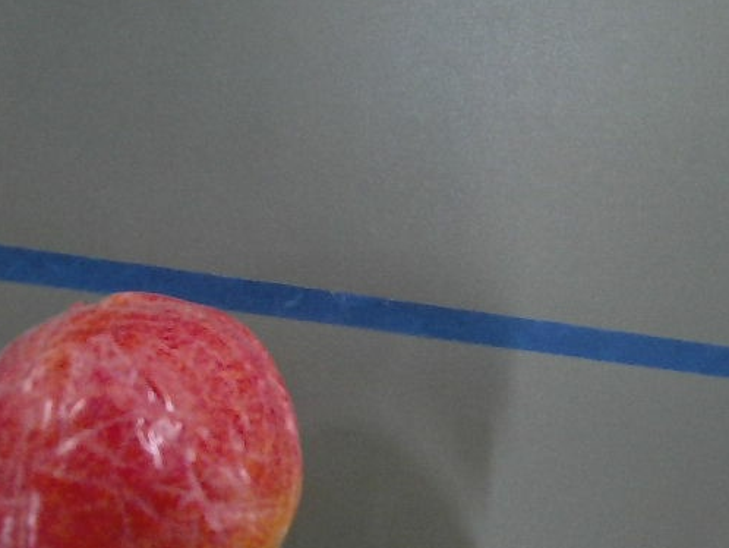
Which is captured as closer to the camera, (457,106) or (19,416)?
(19,416)

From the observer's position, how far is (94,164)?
198 mm

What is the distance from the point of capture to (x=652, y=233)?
216mm

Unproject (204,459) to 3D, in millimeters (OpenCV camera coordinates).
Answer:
(-31, 36, 131)

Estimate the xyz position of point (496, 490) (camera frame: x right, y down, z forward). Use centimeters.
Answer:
(4.0, 6.6, 20.3)

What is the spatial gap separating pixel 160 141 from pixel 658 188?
0.16 meters

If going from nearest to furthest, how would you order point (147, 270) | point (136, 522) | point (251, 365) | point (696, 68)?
1. point (136, 522)
2. point (251, 365)
3. point (147, 270)
4. point (696, 68)

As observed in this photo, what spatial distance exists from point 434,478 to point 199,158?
0.12 metres

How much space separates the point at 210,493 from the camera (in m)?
0.13

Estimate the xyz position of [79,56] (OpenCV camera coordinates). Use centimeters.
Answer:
(-8.3, -6.4, 20.0)

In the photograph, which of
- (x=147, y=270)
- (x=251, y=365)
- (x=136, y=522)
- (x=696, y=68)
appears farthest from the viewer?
(x=696, y=68)

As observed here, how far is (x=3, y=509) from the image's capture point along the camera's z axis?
0.403 feet

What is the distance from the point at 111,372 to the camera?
13.1 cm

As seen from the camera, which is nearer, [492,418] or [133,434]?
[133,434]

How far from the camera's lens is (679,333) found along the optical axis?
21.4 centimetres

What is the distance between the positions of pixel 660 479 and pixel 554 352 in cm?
5.3

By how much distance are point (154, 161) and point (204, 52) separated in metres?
0.04

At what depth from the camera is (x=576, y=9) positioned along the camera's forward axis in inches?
8.66

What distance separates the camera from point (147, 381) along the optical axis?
13.2 cm

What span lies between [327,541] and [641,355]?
113 mm

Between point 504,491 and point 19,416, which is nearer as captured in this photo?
point 19,416

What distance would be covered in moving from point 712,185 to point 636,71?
0.04 metres

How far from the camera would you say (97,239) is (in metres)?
0.20
